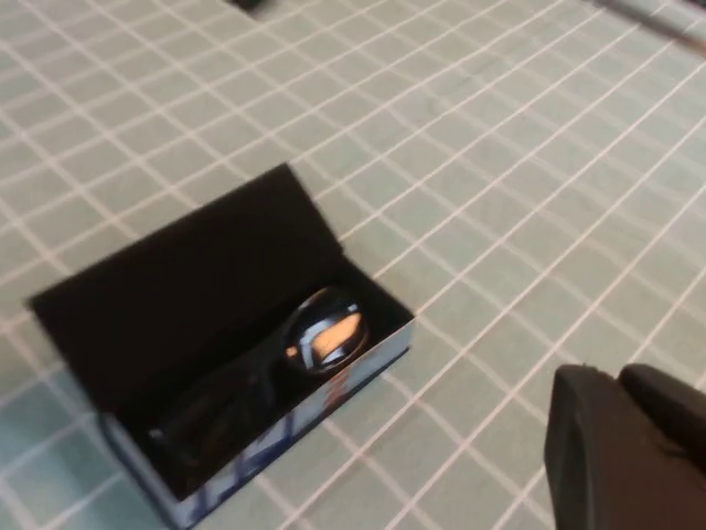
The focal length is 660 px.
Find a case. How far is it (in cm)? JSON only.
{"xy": [189, 287], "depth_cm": 34.5}
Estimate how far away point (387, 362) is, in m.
0.39
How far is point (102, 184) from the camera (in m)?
0.47
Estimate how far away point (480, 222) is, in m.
0.48
